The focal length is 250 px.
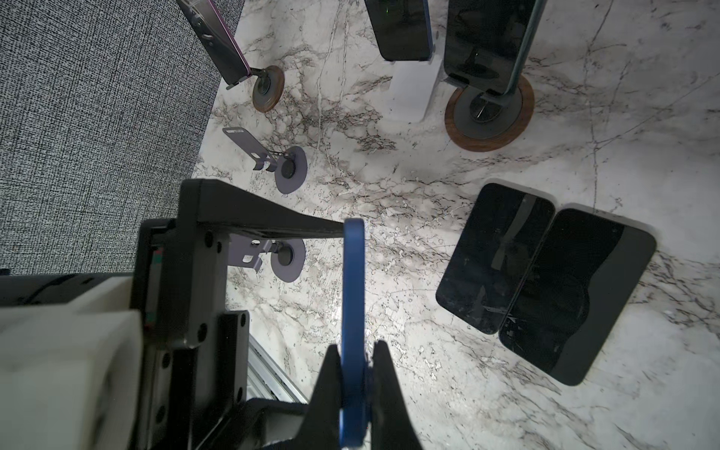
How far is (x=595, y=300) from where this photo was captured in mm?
227

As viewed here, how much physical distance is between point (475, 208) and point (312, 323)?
289 millimetres

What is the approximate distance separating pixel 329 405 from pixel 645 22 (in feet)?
1.306

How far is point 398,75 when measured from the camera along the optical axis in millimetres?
365

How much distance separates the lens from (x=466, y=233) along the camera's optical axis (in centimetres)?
29.0

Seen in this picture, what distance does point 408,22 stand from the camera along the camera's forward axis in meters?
0.279

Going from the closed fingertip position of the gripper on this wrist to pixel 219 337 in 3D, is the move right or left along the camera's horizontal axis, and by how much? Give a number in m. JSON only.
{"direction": "left", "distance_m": 0.073}

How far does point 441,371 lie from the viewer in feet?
0.967

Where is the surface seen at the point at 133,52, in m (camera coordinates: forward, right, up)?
(0.566, -0.485, 0.343)

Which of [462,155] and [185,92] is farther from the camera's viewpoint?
[185,92]

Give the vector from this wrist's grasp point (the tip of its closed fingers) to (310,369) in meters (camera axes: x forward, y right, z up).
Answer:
(0.300, -0.059, -0.175)

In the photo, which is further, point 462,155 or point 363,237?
point 462,155

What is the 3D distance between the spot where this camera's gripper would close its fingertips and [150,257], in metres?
0.093

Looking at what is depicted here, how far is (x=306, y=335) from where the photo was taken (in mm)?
407

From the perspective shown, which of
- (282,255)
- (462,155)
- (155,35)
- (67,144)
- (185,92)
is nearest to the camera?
(462,155)

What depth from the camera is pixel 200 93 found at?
2.268 feet

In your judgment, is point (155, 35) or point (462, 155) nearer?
point (462, 155)

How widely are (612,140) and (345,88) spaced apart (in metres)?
0.344

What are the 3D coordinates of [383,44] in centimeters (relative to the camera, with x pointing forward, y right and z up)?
(31.9, 4.3, 20.3)

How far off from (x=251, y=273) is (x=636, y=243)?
531mm

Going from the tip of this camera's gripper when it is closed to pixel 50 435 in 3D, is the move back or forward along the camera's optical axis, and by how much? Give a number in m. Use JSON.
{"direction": "back", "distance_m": 0.042}

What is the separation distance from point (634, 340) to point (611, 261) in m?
0.064

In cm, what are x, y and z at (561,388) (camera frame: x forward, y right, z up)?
(23.9, 20.1, -15.4)

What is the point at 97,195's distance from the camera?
60.1 cm

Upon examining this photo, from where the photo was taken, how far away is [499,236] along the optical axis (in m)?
0.273

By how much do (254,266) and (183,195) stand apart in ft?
1.050

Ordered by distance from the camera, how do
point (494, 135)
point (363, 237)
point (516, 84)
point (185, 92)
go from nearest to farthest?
point (363, 237) < point (516, 84) < point (494, 135) < point (185, 92)
